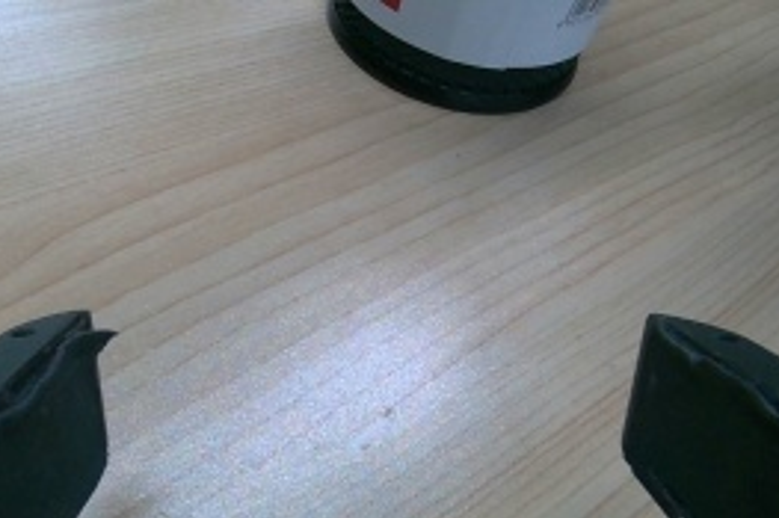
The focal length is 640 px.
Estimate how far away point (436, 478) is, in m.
0.129
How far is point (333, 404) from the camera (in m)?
0.134
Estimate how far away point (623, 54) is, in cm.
21.8
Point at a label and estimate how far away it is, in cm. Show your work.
Location: (484, 34)
Endpoints: (392, 34), (593, 34)
Span in pixels = 593 − 392 = 201 px
Real span ≈ 5.8 cm
Depth = focal length × real span ÷ span in pixels = 640 × 5.8 ÷ 201 = 18.5 cm
